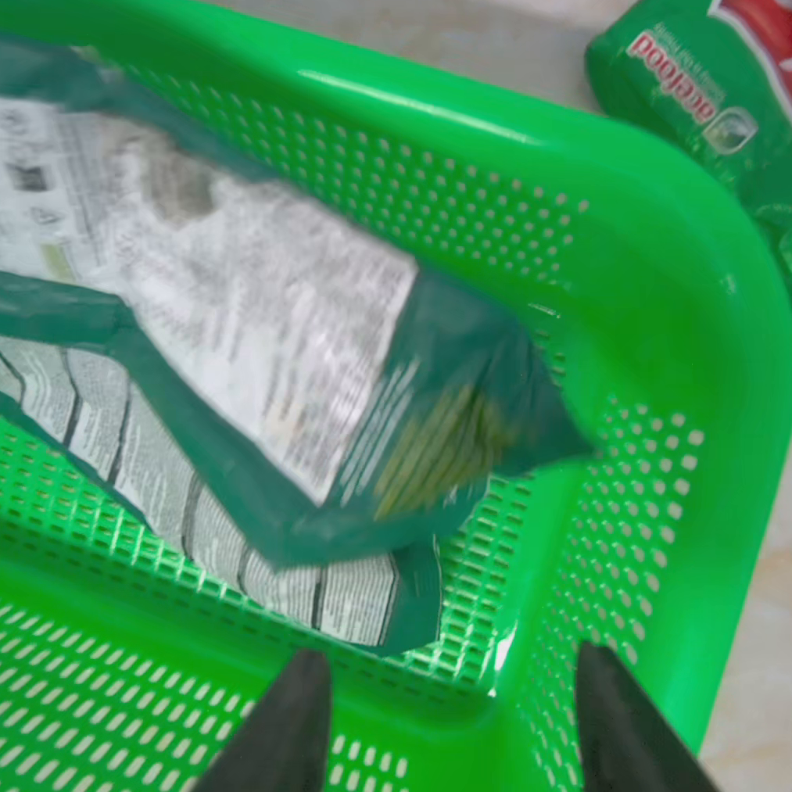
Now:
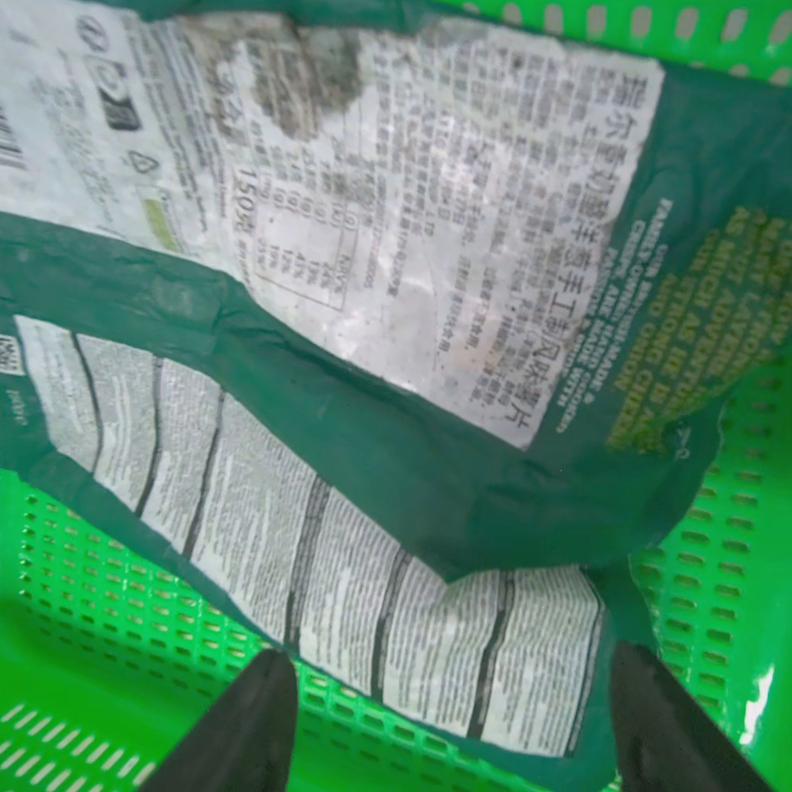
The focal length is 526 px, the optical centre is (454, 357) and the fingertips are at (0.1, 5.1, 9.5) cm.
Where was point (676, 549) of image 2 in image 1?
[475, 525]
